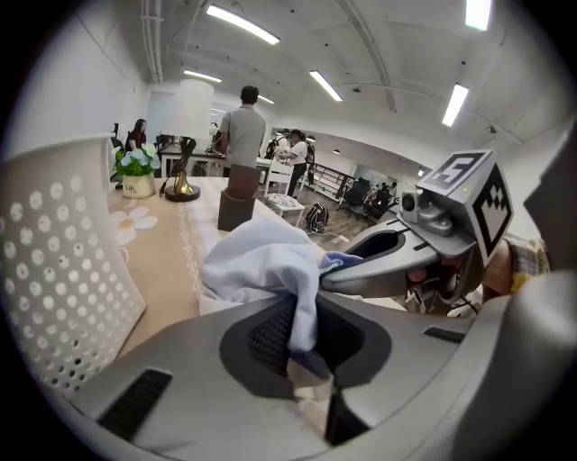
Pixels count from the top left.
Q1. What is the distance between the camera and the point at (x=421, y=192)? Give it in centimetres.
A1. approx. 11.2 centimetres

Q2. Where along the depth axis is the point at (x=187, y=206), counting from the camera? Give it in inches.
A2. approx. 13.8 inches

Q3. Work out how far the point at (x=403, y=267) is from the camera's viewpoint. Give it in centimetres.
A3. approx. 9.1 centimetres

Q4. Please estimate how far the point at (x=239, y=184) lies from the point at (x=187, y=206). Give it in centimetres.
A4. approx. 19.6 centimetres

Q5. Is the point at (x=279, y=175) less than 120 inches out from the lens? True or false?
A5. true

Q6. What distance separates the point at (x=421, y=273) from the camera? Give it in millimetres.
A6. approx. 88 millimetres

